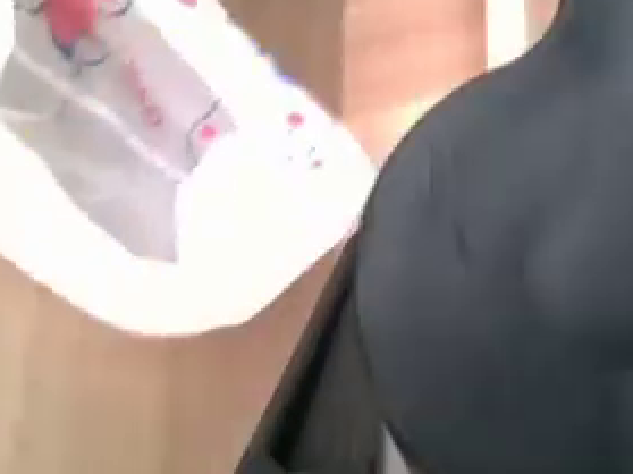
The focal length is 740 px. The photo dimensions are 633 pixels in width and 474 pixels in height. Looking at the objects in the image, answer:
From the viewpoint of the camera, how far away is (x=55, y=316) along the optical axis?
20.01 inches

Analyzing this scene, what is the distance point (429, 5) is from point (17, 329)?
51.3 cm

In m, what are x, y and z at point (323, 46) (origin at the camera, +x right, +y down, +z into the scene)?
(0.011, -0.203, 0.820)

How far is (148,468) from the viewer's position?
547 millimetres

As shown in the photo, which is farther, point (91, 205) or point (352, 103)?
point (352, 103)

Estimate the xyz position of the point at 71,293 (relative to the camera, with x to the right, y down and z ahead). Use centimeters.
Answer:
(-13.8, 3.4, 45.6)

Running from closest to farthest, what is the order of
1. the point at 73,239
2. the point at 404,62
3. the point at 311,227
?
the point at 73,239 → the point at 311,227 → the point at 404,62

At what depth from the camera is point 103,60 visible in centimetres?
55.5

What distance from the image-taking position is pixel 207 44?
474 mm

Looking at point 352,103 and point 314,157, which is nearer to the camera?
point 314,157

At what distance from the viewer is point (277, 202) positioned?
0.575 metres

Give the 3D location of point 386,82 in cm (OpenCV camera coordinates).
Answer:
(7.5, -15.9, 77.9)

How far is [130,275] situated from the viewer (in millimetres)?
502

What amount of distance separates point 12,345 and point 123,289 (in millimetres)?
71

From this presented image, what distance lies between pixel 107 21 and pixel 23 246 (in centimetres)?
17.7

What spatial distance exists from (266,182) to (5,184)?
0.191 meters

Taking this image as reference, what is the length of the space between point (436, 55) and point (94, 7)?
13.86 inches

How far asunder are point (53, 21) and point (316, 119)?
0.592ft

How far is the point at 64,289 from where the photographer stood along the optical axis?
452mm

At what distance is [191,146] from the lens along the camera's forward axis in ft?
1.961

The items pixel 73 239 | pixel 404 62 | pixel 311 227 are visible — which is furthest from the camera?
pixel 404 62

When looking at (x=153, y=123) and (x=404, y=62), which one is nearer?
(x=153, y=123)

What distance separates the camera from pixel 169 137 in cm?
59.2
